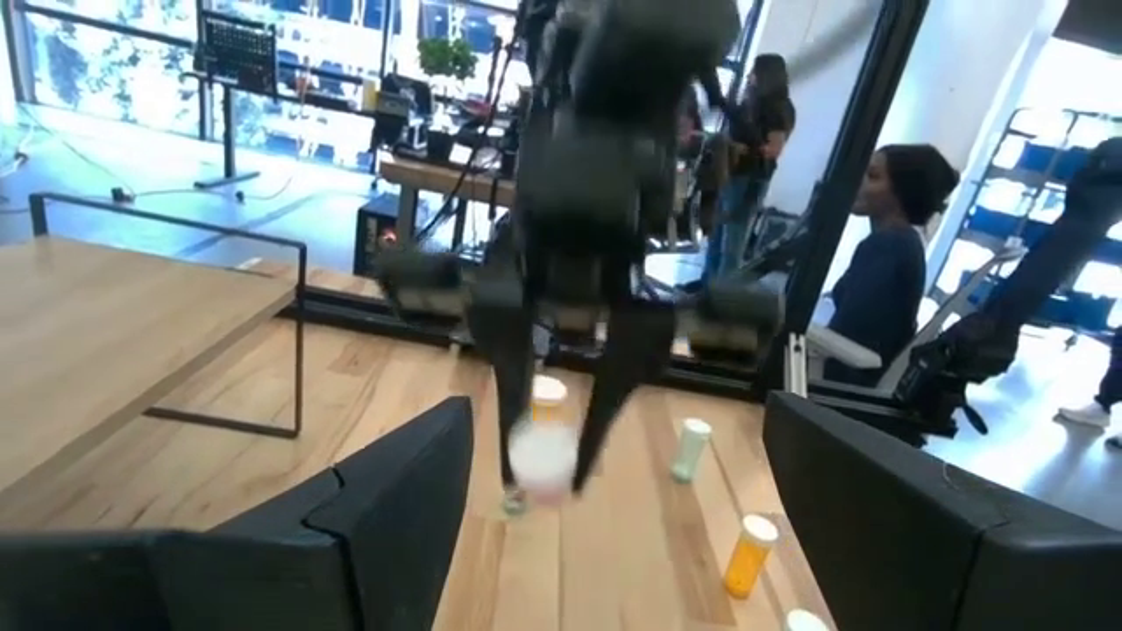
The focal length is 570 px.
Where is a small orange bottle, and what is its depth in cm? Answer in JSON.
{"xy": [758, 528], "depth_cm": 42.6}
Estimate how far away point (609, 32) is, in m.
0.206
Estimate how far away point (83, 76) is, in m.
3.820
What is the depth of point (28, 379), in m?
0.278
